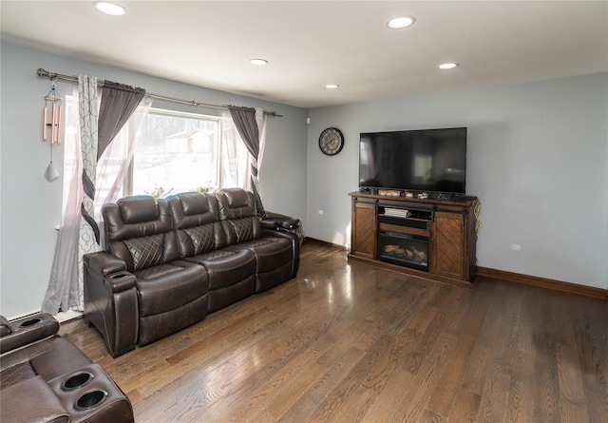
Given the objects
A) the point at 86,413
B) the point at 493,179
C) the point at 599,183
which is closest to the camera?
the point at 86,413

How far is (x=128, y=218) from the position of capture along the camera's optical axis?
3.11 metres

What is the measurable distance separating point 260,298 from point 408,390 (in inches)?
73.7

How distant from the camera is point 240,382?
2.18 metres

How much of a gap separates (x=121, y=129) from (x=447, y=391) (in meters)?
3.73

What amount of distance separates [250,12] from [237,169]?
2.74m

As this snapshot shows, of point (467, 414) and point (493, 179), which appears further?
point (493, 179)

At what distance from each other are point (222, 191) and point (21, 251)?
206 cm

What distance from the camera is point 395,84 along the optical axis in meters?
3.93

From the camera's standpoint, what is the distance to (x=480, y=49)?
2.72m

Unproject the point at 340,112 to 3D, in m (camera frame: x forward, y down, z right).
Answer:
(5.45, -1.69, 0.63)

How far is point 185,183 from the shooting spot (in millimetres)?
4191

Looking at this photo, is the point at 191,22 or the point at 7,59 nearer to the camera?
the point at 191,22

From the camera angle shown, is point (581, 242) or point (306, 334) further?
point (581, 242)

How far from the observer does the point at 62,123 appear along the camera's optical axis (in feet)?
9.79

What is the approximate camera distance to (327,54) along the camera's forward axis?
2.84m

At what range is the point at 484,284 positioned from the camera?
13.1ft

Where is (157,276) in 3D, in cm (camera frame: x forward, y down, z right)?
(276, 56, -127)

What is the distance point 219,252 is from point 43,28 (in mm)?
2367

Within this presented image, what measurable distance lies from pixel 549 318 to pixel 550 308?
0.96ft

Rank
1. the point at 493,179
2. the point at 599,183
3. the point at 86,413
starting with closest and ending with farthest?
the point at 86,413, the point at 599,183, the point at 493,179

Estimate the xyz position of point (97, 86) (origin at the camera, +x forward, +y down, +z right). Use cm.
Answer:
(310, -122, -201)

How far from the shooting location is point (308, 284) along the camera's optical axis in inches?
157
